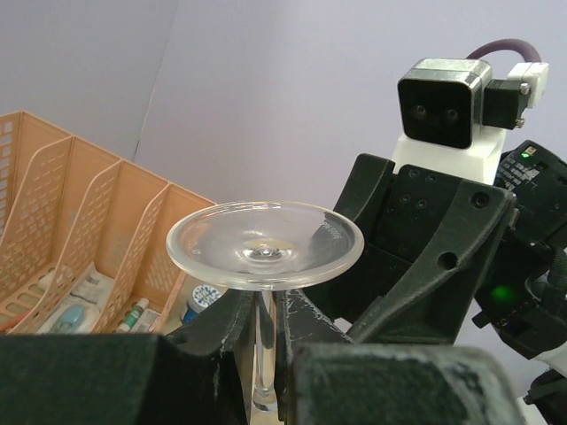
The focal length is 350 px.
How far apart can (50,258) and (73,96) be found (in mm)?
297

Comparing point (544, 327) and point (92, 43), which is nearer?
point (544, 327)

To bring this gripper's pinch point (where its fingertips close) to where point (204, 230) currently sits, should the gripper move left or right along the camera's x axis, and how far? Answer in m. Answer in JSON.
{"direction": "left", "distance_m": 0.023}

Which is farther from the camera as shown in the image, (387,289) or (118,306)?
(118,306)

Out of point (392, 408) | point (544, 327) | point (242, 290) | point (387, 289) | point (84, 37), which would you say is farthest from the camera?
point (84, 37)

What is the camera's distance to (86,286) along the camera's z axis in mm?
601

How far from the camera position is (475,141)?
0.179 m

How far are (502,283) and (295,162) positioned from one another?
517 millimetres

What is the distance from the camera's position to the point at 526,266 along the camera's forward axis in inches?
9.09

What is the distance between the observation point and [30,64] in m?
0.519

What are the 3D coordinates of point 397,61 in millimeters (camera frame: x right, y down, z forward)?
(192, -271, 601)

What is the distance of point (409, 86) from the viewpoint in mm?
182

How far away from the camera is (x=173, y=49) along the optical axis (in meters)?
0.731

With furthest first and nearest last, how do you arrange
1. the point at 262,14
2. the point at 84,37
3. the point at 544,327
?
the point at 262,14 → the point at 84,37 → the point at 544,327

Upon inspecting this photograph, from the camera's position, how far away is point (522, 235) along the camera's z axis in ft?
0.713

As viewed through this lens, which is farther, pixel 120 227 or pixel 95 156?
pixel 120 227

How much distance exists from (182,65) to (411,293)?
74.2 cm

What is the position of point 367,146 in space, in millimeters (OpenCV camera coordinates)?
(152, -133, 662)

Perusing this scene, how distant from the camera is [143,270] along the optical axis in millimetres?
624

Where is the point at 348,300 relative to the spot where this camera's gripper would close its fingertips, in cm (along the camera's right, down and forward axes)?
(4.5, 2.7, 6.0)

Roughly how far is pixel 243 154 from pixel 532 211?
0.607 metres

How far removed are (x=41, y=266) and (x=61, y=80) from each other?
32.7cm

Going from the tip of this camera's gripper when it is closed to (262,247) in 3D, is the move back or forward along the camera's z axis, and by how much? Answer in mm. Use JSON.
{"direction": "back", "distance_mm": 26}

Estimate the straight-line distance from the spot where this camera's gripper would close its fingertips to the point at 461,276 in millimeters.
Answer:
91

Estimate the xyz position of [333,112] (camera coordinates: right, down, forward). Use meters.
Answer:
(0.088, -0.198, 0.663)

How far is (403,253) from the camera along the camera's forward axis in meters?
0.189

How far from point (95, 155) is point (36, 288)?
0.867ft
